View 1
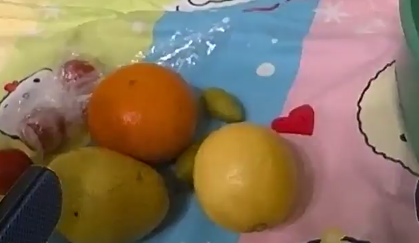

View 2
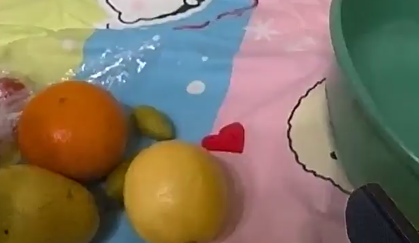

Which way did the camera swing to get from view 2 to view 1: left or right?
left
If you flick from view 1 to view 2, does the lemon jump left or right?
left
